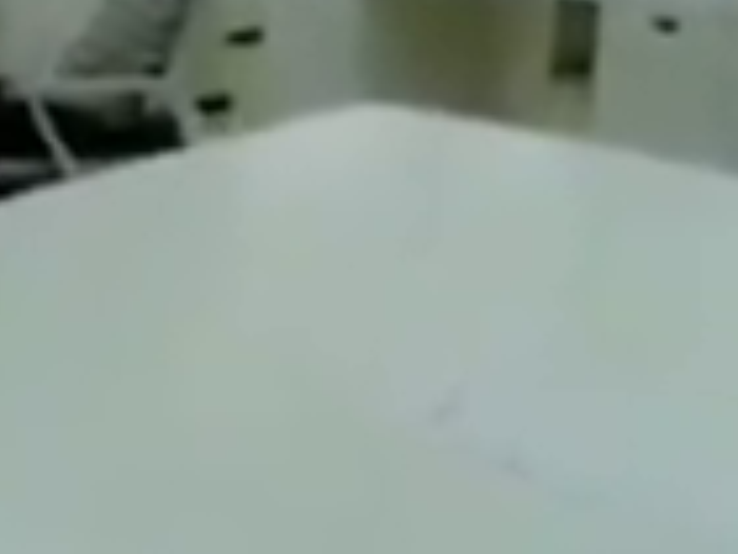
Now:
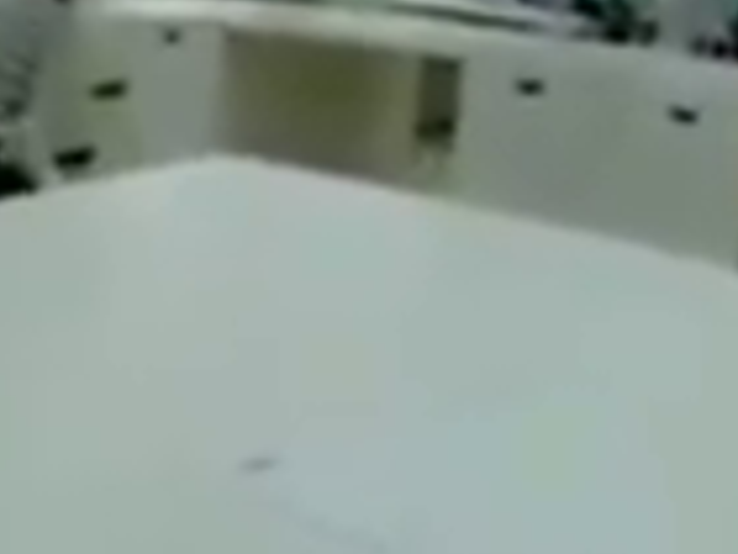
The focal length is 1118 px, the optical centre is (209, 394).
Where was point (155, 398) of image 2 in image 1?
[337, 344]
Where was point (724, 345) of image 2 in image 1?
out of view
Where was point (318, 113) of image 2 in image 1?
[457, 56]
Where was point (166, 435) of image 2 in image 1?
[351, 380]
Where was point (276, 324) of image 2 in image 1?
[446, 270]
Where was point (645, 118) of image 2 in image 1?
out of view
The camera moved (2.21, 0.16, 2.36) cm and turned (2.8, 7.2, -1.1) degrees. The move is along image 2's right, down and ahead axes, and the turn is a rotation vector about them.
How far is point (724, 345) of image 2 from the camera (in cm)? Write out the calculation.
In image 1: out of view, so can't triangulate
Estimated depth: about 70.7 cm
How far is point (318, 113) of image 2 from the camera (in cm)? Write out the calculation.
In image 1: (457, 56)
Lens distortion: too large to triangulate
Estimated depth: about 350.5 cm
